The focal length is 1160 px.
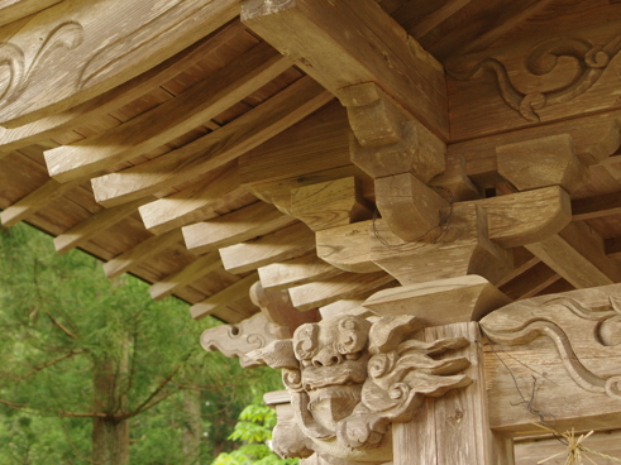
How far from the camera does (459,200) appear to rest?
3478 mm

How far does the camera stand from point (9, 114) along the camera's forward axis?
2984 millimetres

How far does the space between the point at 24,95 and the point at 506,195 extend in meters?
1.42

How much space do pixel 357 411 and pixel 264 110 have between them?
99cm

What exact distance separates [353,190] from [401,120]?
14.4 inches

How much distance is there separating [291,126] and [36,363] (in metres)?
8.87

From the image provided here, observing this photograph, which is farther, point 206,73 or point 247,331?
point 247,331

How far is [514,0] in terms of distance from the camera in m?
3.53

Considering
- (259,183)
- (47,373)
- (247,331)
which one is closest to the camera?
(259,183)

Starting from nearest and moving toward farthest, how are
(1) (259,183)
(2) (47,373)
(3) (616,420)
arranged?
(3) (616,420), (1) (259,183), (2) (47,373)

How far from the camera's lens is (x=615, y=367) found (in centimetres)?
299

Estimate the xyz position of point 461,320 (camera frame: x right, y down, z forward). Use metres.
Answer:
(0.41, 0.24, 3.24)

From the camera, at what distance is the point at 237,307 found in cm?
621

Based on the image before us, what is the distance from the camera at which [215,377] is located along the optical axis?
1200 centimetres

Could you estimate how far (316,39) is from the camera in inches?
112

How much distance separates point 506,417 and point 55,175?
152 centimetres

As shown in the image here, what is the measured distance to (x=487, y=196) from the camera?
3682mm

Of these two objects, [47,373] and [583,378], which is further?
[47,373]

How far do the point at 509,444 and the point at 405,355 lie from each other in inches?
14.4

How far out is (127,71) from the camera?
2.87m

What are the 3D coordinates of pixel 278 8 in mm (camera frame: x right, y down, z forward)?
(-73, -524, 2692)

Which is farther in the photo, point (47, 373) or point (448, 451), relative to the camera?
point (47, 373)

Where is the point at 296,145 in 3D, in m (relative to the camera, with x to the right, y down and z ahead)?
(-0.04, -0.27, 3.67)
